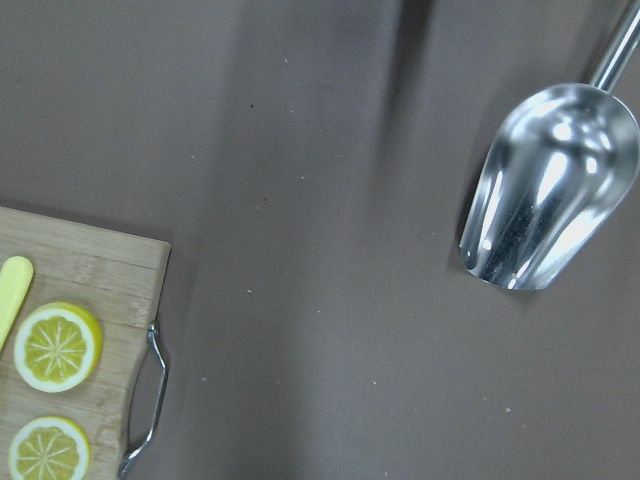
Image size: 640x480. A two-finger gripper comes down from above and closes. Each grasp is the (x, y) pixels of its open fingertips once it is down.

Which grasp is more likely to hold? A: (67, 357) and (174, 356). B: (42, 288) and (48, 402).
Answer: B

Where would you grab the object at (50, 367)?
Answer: [[47, 288], [81, 399]]

